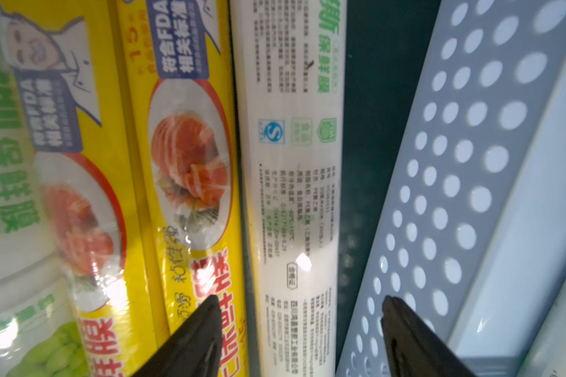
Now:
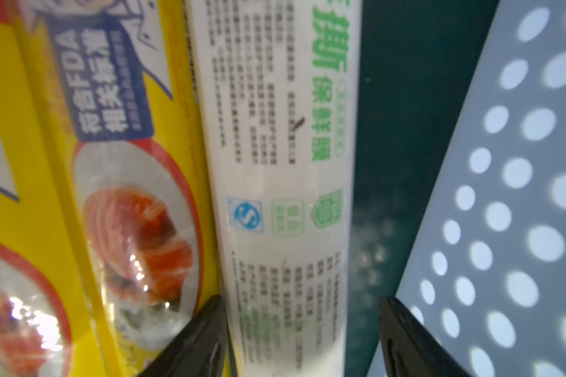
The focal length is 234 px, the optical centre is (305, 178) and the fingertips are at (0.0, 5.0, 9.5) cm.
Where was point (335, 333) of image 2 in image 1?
[332, 234]
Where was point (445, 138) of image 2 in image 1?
[407, 103]
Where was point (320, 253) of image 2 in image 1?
[323, 163]
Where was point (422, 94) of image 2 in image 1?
[389, 69]
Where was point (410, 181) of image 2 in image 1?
[383, 139]
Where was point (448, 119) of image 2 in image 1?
[409, 89]
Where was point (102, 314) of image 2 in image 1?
[152, 227]
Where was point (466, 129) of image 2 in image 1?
[422, 97]
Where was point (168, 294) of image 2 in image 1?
[211, 203]
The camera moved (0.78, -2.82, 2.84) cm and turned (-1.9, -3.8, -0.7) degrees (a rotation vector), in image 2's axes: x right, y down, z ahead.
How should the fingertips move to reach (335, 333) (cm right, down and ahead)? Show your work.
In image 1: (332, 234)
Lens distortion: small
With the camera's turn undone = (332, 234) rotated by (1.9, 3.8, 0.7) degrees = (347, 227)
Parallax in y = 227 − 333 = -106 px
Pixels from centre = 227 − 178 = 49 px
Depth = (focal length × move down − pixels from centre × move ahead) ÷ parallax = (234 × (-2.82) − 49 × 2.84) ÷ (-106) = (-659.88 − 139.16) ÷ (-106) = -799.04 ÷ (-106) = 7.5 cm
Right of the camera ≈ 1.0 cm
Down from the camera ≈ 4.7 cm
From the fingertips = (right, down, depth) − fingertips = (1.0, 4.7, 7.5) − (0.0, 5.0, 9.5) = (1.0, -0.3, -2.0) cm
Between the fingers? maybe
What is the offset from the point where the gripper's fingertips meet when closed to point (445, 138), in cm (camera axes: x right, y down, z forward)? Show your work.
In image 1: (407, 103)
Lens distortion: small, but non-square pixels can throw off triangulation
Estimated depth ≈ 10.6 cm
Right of the camera = (x − centre x) × depth ÷ focal length = (445 − 305) × 10.6 ÷ 234 = 6.3 cm
Down from the camera = (y − centre y) × depth ÷ focal length = (138 − 178) × 10.6 ÷ 234 = -1.8 cm
From the fingertips = (right, down, depth) − fingertips = (6.3, -1.8, 10.6) − (0.0, 5.0, 9.5) = (6.3, -6.8, 1.1) cm
Between the fingers? no
